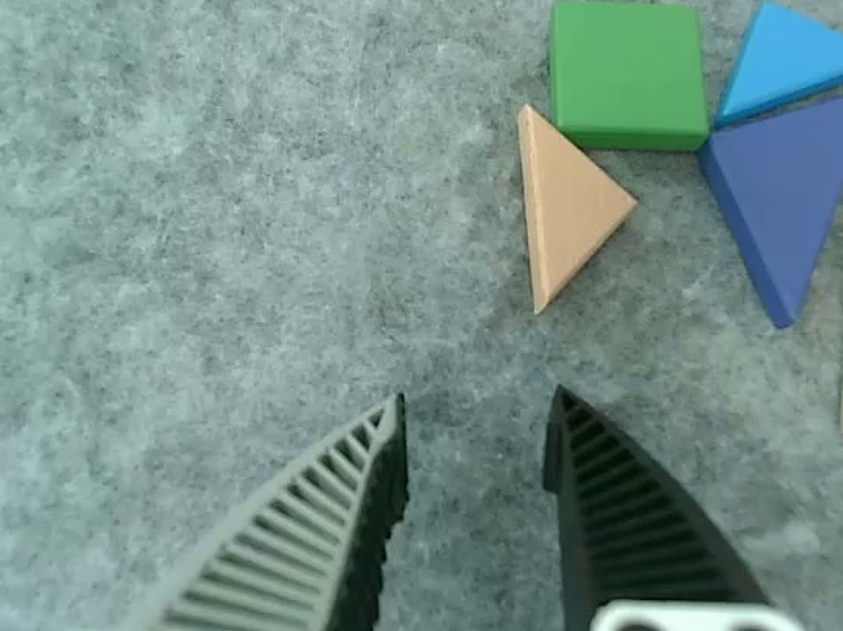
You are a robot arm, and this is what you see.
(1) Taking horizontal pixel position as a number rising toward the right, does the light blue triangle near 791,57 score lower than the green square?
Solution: No.
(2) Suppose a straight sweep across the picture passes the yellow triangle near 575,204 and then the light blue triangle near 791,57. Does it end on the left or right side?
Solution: Right.
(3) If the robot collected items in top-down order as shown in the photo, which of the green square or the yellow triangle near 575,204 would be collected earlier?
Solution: The green square.
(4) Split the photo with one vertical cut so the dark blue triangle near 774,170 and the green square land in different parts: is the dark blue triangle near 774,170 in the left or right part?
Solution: Right.
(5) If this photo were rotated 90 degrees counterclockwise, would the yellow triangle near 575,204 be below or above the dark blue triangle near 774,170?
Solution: Below.
